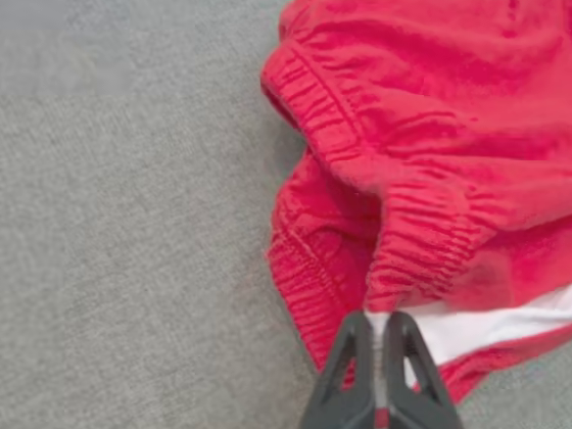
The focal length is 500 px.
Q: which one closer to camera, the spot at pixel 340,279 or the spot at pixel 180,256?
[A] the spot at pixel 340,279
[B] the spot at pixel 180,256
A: [A]
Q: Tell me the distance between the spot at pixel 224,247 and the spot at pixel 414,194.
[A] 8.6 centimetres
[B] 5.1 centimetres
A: [A]
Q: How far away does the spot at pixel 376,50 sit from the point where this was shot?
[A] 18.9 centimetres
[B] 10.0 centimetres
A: [A]
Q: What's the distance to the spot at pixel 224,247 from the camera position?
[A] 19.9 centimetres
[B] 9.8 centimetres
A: [A]
